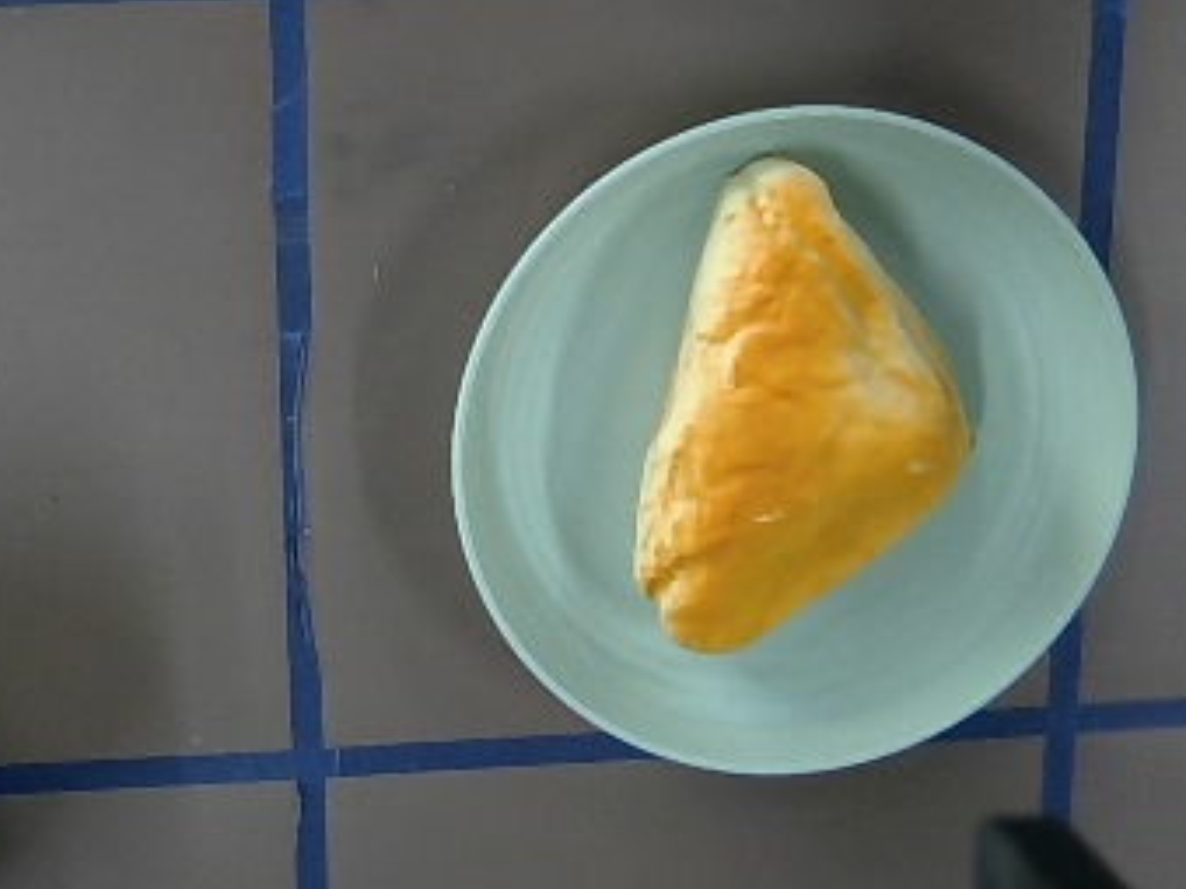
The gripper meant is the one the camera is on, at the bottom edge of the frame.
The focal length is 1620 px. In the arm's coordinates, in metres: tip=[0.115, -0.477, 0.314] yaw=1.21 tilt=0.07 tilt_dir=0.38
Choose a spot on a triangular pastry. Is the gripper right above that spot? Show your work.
Triangular pastry: at (799, 407)
Where the gripper would land: (346, 320)
Offset right in the picture ≈ 0.119 m
Offset up in the picture ≈ -0.018 m
Picture right, in the arm's axes = (cos(yaw), sin(yaw)) = (cos(1.21), sin(1.21)) = (0.353, 0.936)
Picture up, in the arm's axes = (-sin(yaw), cos(yaw)) = (-0.936, 0.353)
Move = offset right * picture right + offset up * picture up = 0.119 * (0.353, 0.936) + (-0.018) * (-0.936, 0.353) = (0.059, 0.105) m
Goal = tip + move = (0.115, -0.477) + (0.059, 0.105) = (0.174, -0.372) m
Distance to move = sqrt(0.059^2 + 0.105^2) = 0.120 m
Lined up (within 0.02 m)? 0.120 >= 0.02, so no
